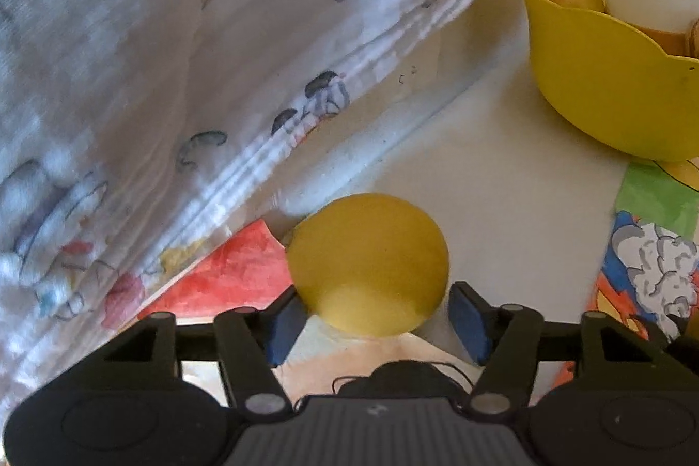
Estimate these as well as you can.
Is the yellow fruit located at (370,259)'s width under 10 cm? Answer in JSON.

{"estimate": true}

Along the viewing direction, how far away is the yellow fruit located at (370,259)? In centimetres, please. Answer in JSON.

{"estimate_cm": 12.0}

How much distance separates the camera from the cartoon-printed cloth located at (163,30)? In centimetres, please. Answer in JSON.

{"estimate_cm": 7.3}

